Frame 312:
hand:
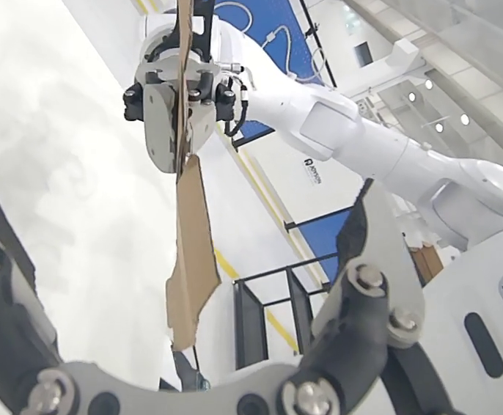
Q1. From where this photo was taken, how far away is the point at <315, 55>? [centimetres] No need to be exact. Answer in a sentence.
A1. The camera is 311 centimeters from the point at <315, 55>.

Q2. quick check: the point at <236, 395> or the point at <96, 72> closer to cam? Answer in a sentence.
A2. The point at <236, 395> is nearer the lens.

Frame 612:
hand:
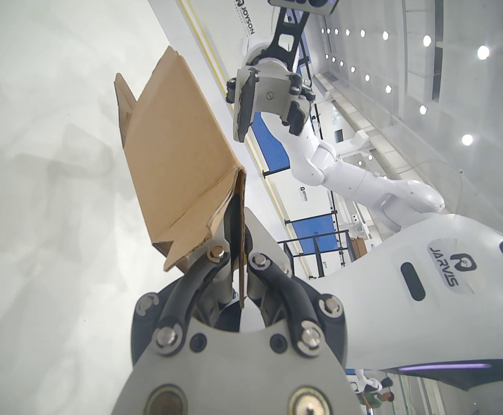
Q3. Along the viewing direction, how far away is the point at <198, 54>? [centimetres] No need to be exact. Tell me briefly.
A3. Estimated at 214 centimeters.

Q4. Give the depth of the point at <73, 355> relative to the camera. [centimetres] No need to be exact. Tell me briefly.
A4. 18 centimeters or so.

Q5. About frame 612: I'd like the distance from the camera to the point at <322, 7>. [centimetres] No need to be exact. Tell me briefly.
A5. 17 centimeters or so.

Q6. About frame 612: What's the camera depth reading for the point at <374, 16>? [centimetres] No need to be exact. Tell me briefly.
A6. Close to 377 centimeters.

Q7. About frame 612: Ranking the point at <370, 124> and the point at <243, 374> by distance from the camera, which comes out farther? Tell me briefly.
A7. The point at <370, 124>.

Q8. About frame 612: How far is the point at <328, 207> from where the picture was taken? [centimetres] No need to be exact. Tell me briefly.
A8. 369 centimeters from the camera.

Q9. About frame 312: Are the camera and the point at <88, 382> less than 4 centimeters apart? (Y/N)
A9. N.

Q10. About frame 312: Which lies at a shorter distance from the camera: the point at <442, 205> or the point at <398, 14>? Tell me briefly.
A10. The point at <442, 205>.

